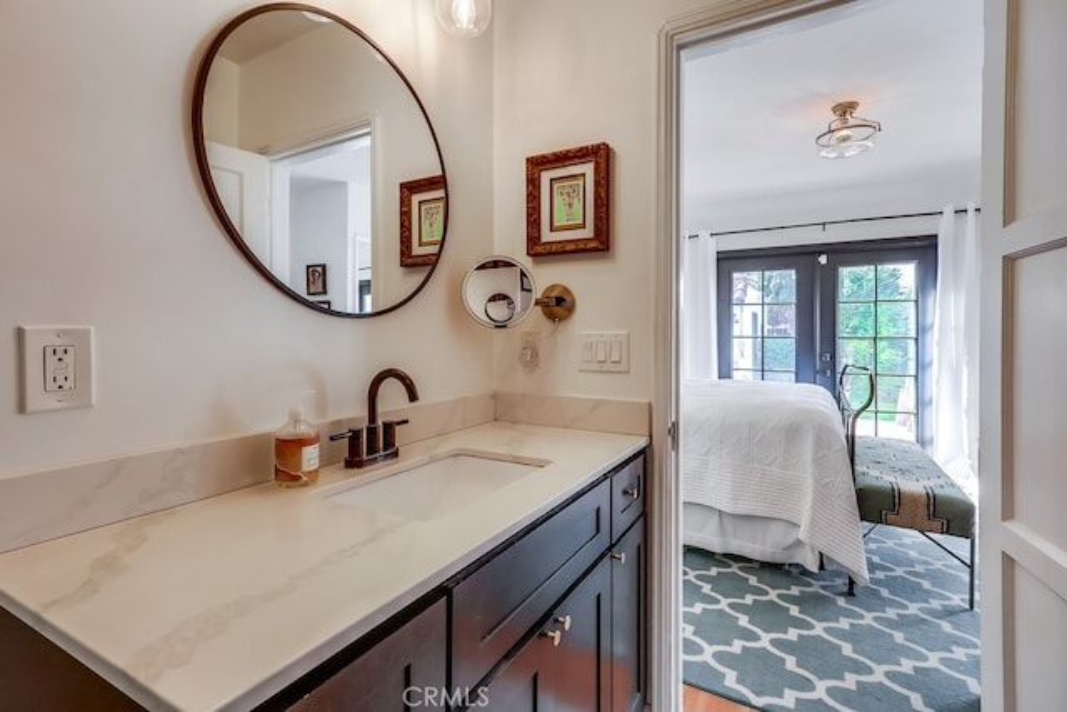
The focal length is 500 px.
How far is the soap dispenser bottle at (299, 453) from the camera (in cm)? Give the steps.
Edge pixels: (296, 409), (296, 486)
True span ≈ 14.5 cm
Apparent span = 486 - 409 = 77 px
Depth = focal length × true span / apparent span = 500 × 14.5 / 77 = 94.2 cm
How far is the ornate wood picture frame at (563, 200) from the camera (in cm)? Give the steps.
Edge pixels: (570, 148), (570, 254)
True span ≈ 32.1 cm
Apparent span = 254 - 148 = 106 px
Depth = focal length × true span / apparent span = 500 × 32.1 / 106 = 151.4 cm
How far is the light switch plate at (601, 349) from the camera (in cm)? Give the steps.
Edge pixels: (579, 352), (629, 352)
True span ≈ 14.8 cm
Apparent span = 629 - 579 = 50 px
Depth = focal length × true span / apparent span = 500 × 14.8 / 50 = 148.0 cm
